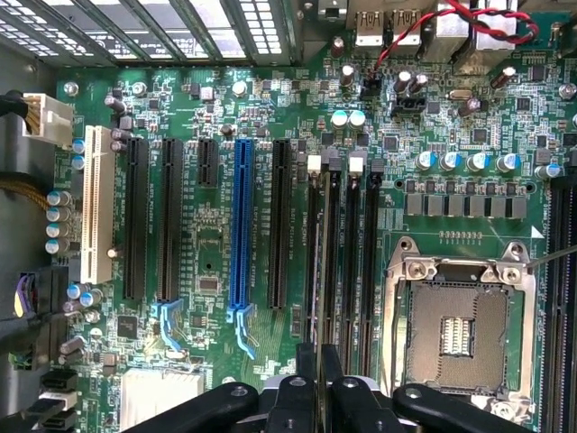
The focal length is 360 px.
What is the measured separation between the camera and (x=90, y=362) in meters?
0.207

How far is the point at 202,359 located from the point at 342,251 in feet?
0.329

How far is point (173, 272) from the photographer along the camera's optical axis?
19.8cm

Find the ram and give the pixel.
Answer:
[316,373]

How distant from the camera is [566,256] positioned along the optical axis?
178 millimetres

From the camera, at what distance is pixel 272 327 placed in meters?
0.197

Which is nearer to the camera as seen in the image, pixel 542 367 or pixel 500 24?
pixel 500 24

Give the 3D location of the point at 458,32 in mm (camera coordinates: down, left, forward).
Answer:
(-85, -77, 159)

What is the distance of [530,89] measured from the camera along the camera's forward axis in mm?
183

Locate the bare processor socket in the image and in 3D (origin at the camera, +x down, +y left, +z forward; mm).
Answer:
(460,334), at (60, -91, 186)

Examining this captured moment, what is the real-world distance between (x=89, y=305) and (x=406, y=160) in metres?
0.193

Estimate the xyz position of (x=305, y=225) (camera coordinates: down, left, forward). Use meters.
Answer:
(0.003, -0.010, 0.194)

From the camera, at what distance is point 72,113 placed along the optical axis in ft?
0.672

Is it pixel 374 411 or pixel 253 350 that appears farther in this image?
pixel 253 350

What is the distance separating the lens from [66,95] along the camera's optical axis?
206 millimetres

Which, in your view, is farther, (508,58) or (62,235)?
(62,235)

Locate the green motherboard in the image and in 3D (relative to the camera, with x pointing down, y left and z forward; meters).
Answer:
[207,244], at (0.013, 0.045, 0.200)

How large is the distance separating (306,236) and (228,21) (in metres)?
0.110

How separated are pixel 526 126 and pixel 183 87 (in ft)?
0.611

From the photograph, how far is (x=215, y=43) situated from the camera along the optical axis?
177 millimetres
